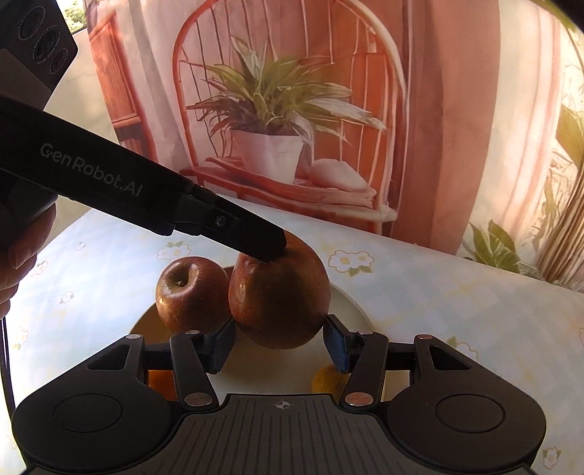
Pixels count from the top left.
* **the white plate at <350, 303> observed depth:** 19.6 centimetres
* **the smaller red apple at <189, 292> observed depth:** 18.0 centimetres
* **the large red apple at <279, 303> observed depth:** 11.3 centimetres
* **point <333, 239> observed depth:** 29.4 centimetres
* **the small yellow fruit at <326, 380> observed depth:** 15.4 centimetres
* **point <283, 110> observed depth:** 35.2 centimetres
